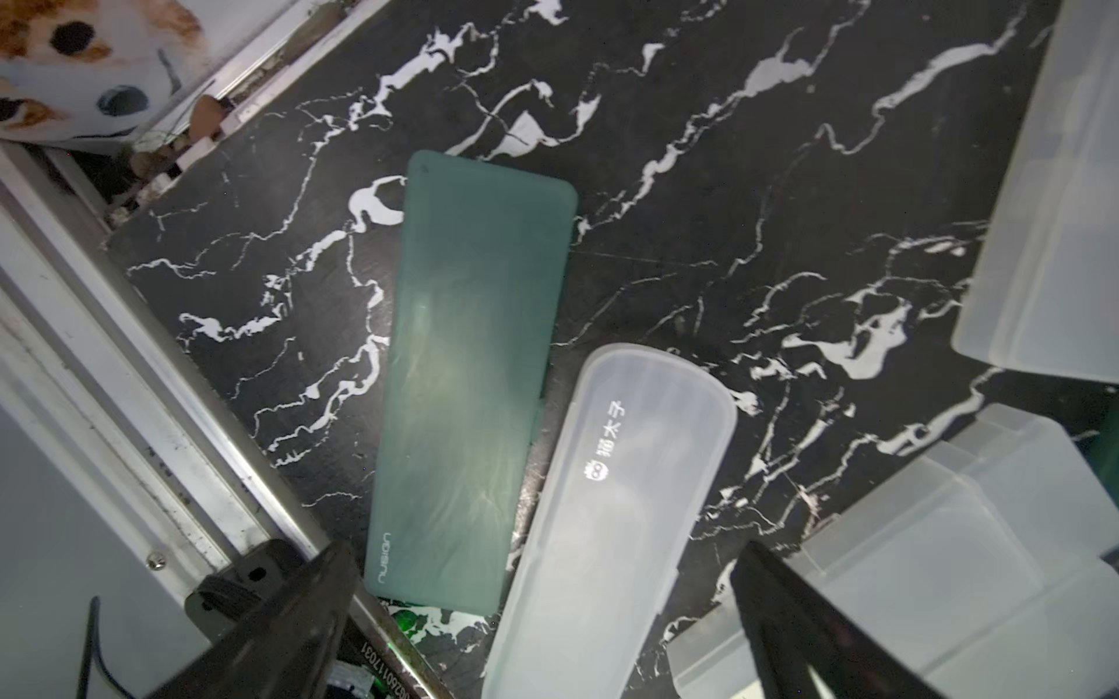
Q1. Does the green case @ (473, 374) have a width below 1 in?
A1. no

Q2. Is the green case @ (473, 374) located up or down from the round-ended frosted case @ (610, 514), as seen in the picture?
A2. up

